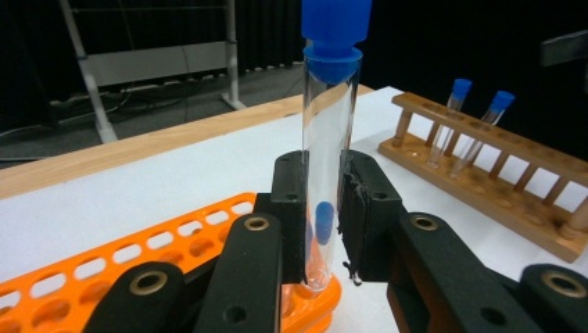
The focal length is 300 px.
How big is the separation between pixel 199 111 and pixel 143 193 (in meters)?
1.616

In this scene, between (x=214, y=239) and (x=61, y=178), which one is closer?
(x=214, y=239)

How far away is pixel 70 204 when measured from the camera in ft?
1.004

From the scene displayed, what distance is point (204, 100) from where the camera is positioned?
1.979 meters

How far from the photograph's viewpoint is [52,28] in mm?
1611

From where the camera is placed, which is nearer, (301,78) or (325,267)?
(325,267)

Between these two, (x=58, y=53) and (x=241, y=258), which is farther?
(x=58, y=53)

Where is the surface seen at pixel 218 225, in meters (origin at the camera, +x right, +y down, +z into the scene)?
(-0.059, 0.046, 0.236)

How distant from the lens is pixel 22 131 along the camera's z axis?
1.535m

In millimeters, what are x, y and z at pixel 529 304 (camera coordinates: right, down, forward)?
(45, 26, 57)

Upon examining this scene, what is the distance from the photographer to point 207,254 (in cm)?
21.4

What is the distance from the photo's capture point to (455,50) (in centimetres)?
100.0

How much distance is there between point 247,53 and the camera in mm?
2322

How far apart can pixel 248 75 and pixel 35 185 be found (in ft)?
7.130

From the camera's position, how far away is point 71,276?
0.191 m

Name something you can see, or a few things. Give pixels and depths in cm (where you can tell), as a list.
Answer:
- orange rack (137, 255)
- tube (326, 160): 7.6 cm

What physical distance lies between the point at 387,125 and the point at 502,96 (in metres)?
0.210

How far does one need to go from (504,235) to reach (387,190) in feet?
1.043
